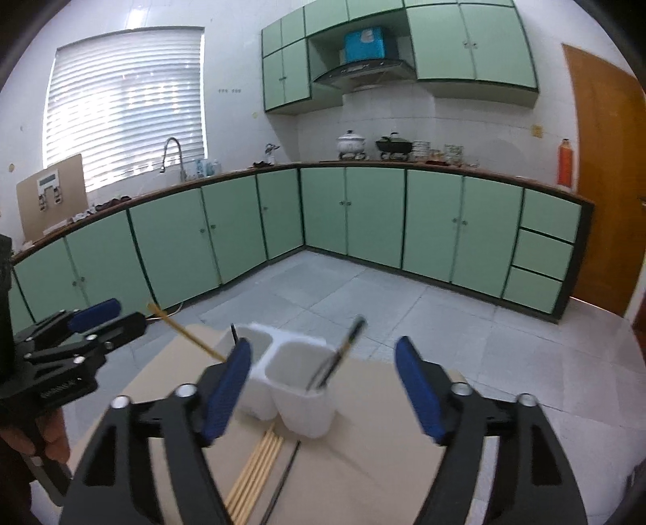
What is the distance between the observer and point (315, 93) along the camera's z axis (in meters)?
1.68

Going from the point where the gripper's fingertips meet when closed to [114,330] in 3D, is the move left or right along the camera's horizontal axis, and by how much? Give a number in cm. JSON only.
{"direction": "left", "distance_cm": 13.8}

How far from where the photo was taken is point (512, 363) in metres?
0.88

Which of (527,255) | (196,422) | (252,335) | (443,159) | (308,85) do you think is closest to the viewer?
(196,422)

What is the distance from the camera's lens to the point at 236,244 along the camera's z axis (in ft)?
5.49

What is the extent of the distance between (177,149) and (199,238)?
86.9cm

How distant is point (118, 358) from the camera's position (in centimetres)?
100.9

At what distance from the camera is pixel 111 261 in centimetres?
102.9

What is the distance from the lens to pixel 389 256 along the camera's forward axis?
1734mm

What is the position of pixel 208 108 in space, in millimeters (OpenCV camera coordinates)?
(-1003, -1455, 1628)

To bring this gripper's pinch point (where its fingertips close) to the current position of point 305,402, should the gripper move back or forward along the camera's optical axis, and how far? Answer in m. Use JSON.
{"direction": "forward", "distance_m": 0.098}

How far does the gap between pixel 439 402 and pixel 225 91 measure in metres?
2.53

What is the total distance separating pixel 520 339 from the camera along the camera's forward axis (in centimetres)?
100.2

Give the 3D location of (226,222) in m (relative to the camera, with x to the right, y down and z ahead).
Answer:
(-0.654, -0.354, 1.561)

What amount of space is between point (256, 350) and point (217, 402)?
0.800ft

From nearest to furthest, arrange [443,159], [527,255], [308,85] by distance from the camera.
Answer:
[527,255] → [443,159] → [308,85]

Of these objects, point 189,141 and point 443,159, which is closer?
point 443,159

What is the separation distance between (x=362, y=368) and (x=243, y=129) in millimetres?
2346

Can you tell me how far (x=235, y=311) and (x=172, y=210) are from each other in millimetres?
740

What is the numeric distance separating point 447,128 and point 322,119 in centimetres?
128.2

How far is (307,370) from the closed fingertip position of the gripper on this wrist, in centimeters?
18.2

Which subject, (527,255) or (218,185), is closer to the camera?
(527,255)

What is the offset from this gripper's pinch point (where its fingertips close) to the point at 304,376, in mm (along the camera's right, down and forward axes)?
(-25, 93, 166)

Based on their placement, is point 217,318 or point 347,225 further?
point 347,225

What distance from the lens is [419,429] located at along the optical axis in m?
0.27

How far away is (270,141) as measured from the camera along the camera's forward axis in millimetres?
2233

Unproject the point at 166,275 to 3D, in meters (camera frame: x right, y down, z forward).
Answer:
(-0.980, 0.006, 1.330)
